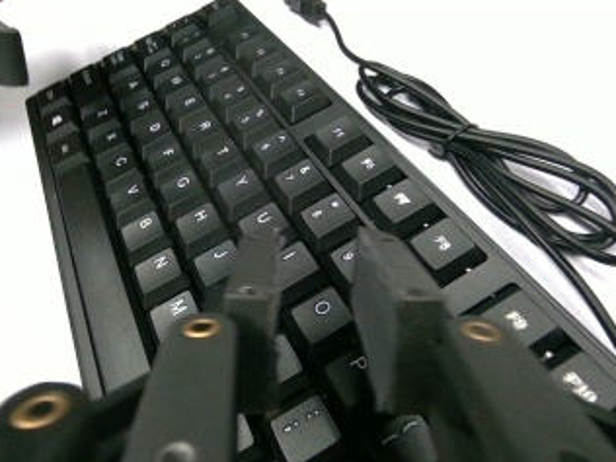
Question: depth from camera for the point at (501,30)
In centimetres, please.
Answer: 21.2 centimeters, roughly.

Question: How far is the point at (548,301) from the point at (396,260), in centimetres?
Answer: I'd say 5.8 centimeters.

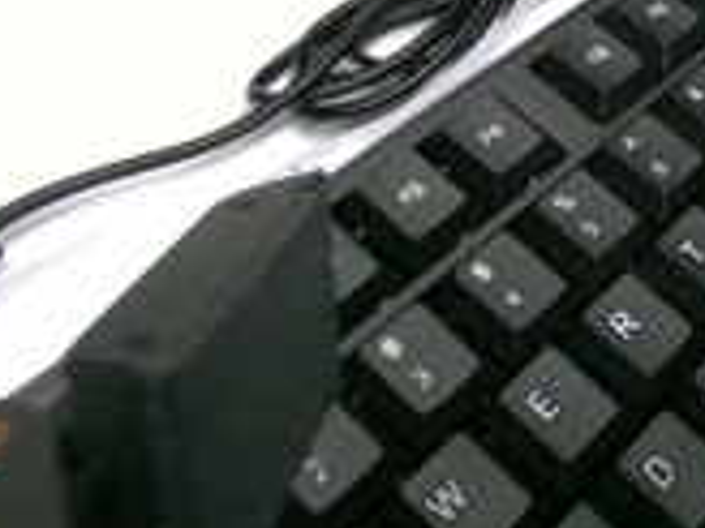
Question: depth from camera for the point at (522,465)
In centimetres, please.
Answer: 13.7 centimeters, roughly.

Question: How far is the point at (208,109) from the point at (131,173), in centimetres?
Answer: I'd say 2.5 centimeters.

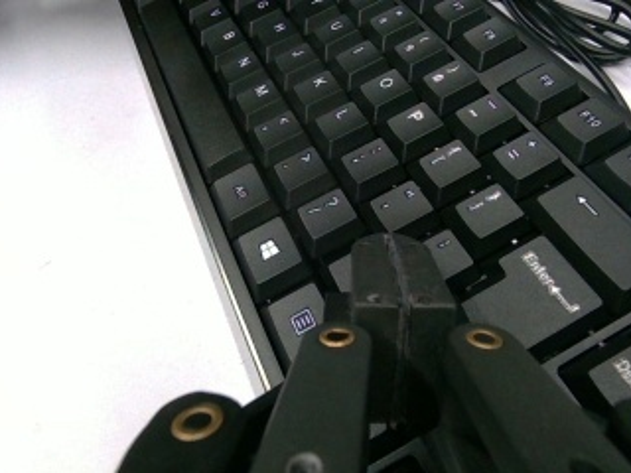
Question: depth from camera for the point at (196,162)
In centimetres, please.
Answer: 15.3 centimeters, roughly.

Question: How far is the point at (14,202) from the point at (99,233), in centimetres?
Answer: I'd say 4.8 centimeters.

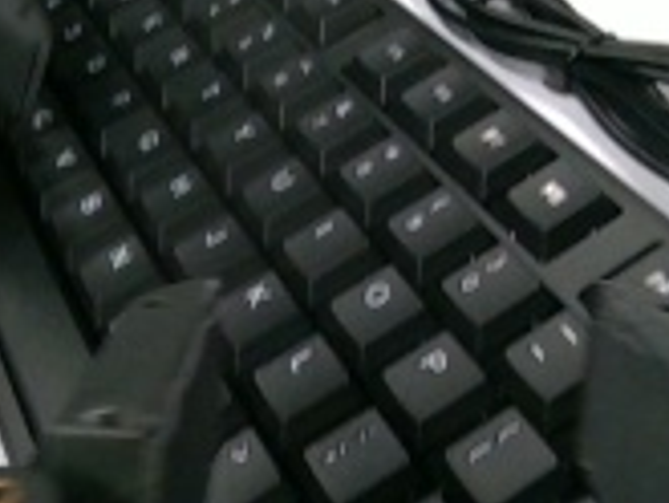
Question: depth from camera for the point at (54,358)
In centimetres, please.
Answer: 17.5 centimeters, roughly.

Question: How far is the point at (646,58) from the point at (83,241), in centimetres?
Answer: I'd say 13.4 centimeters.

